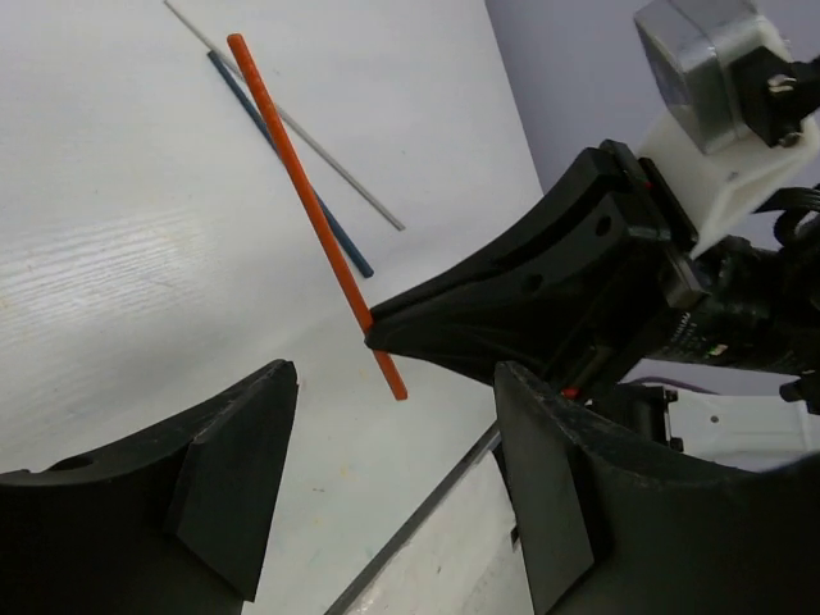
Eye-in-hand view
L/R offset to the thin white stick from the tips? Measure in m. Laterally, the thin white stick lies away from the gripper tips by 0.130 meters to the left.
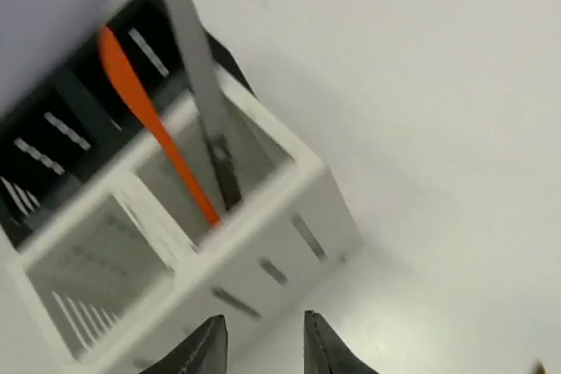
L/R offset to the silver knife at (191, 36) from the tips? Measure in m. Laterally, the silver knife at (191, 36) lies away from the gripper tips by 0.046 meters to the left.
